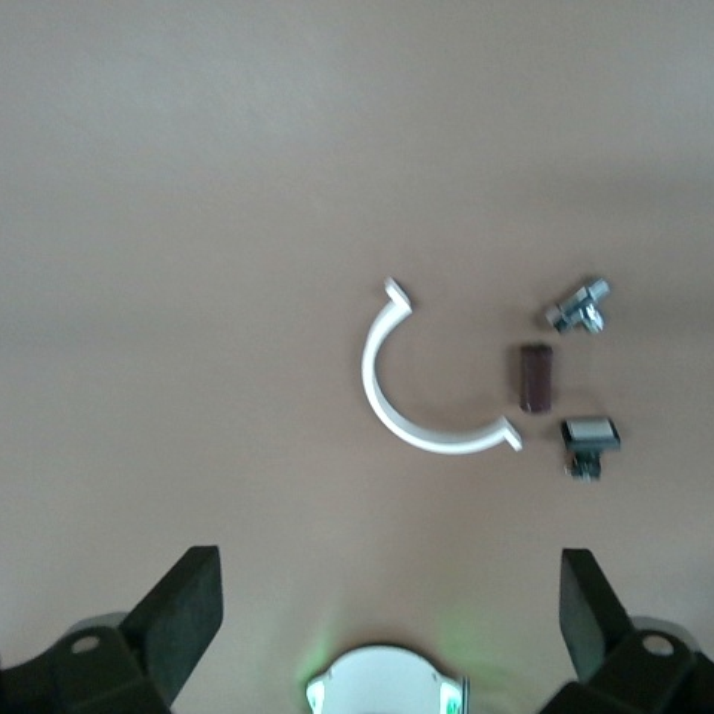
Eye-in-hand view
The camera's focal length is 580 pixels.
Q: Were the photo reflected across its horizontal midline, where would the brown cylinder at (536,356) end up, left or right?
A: right
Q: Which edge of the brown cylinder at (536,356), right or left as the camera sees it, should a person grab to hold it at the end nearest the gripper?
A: left
